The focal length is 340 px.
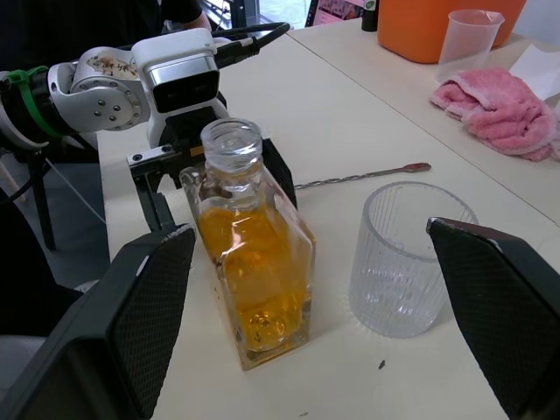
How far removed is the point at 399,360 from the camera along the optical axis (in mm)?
235

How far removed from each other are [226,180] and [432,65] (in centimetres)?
55.4

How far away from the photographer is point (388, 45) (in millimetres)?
620

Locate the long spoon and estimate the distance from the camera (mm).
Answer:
(364, 178), 371 mm

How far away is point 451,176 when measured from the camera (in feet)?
1.217

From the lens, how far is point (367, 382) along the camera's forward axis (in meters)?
0.226

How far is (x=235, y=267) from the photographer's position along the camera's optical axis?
0.558ft

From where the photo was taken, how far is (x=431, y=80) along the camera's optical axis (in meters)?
0.537

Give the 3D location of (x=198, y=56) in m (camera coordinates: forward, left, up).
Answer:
(0.192, 0.046, 0.086)

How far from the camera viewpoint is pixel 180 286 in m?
0.088

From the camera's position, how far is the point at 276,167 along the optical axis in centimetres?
26.8

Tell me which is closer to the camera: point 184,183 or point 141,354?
point 141,354

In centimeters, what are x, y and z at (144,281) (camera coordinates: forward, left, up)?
(6.6, 2.6, -1.4)

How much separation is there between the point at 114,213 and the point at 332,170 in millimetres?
233

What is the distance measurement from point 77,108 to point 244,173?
0.190m

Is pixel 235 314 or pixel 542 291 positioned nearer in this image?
pixel 542 291

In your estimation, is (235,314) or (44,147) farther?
(44,147)

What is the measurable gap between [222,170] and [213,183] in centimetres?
1.2
